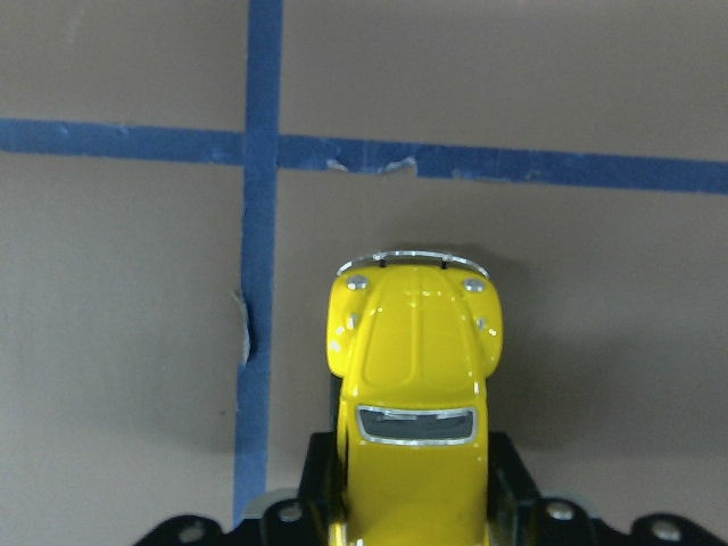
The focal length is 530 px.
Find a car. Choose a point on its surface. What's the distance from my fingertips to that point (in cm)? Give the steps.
Where the fingertips would meet: at (407, 463), depth ≈ 16.0 cm
Car: at (415, 324), depth ≈ 13.5 cm
Ahead = object depth - fingertip depth = 13.5 - 16.0 = -2.5 cm
Right of the fingertips ≈ 0.0 cm
Down from the fingertips ≈ -4.5 cm
Straight-line distance = √(ahead² + right² + down²) = √((-2.5)² + 0.0² + (-4.5)²) = 5.1 cm
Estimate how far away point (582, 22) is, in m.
0.160
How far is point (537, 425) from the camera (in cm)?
17.0
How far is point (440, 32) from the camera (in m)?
0.159
